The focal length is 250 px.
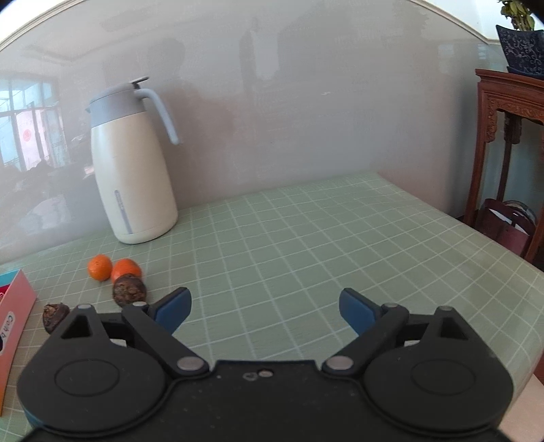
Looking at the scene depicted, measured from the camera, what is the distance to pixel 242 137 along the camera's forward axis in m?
0.499

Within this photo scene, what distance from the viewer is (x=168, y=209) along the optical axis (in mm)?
417

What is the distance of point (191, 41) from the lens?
1.248 ft

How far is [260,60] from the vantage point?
436mm

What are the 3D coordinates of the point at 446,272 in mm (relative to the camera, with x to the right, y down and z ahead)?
(219, 50, 249)

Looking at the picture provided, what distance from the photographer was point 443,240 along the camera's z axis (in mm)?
304

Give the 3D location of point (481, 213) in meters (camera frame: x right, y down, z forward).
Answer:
(0.690, -0.057, 0.593)

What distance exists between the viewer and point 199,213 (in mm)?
476

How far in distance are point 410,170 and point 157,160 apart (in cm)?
67.5

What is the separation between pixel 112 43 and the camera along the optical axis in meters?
0.328

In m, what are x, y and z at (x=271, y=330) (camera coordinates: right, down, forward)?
(0.005, 0.094, 0.227)

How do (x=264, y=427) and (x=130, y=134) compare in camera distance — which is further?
(x=130, y=134)

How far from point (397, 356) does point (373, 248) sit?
0.930 feet

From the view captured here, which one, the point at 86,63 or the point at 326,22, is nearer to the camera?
the point at 86,63

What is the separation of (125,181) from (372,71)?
60.1 cm

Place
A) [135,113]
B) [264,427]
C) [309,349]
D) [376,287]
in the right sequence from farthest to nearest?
[135,113], [376,287], [309,349], [264,427]

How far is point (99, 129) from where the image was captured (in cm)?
31.2

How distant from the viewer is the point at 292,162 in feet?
1.808

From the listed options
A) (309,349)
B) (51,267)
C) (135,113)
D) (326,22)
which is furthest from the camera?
(326,22)

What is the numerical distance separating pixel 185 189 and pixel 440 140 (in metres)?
0.783

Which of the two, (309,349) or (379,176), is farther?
(379,176)

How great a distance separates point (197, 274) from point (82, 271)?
22.1 cm

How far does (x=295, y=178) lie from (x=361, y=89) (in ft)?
0.931
